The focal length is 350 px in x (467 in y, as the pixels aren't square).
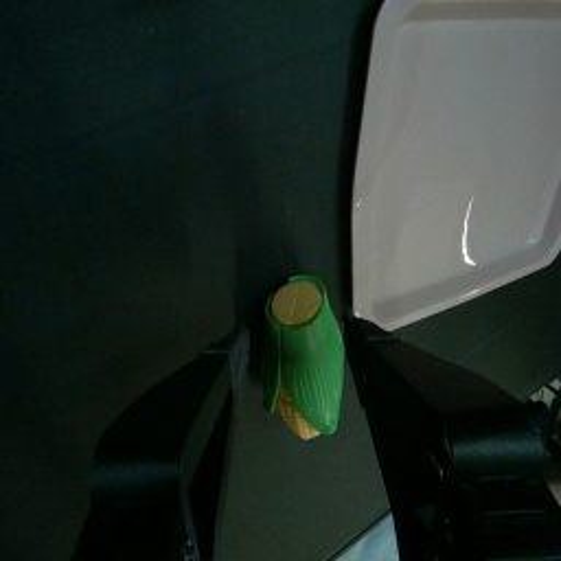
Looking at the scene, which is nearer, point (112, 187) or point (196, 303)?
point (112, 187)

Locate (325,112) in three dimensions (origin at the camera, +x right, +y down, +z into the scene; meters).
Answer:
(0.021, -0.062, 0.167)

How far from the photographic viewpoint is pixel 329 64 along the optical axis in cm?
16.0

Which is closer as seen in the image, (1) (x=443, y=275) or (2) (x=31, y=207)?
(2) (x=31, y=207)

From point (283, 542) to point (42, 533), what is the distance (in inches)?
6.76

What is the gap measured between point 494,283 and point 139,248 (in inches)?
9.95

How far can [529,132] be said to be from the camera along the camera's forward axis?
0.23 meters

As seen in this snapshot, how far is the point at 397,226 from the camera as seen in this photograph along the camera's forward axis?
212 mm

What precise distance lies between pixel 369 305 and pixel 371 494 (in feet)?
0.54

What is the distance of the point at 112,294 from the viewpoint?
155 millimetres

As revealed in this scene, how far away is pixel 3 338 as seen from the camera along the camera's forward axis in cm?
14.3

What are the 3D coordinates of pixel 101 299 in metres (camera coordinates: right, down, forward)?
(-0.081, 0.005, 0.153)

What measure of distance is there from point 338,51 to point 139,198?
0.10m

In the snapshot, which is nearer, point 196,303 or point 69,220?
point 69,220

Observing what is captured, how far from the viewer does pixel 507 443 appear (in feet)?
0.23

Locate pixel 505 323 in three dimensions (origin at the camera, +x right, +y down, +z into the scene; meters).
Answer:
(0.199, 0.027, 0.303)

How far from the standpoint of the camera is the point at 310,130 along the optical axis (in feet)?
0.55

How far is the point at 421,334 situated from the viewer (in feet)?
0.85

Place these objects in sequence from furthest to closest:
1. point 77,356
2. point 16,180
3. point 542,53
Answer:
point 542,53 → point 77,356 → point 16,180

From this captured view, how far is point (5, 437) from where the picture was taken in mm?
157

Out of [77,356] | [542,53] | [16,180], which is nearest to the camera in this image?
[16,180]

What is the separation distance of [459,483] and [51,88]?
0.15 metres

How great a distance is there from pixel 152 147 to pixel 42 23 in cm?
4.5
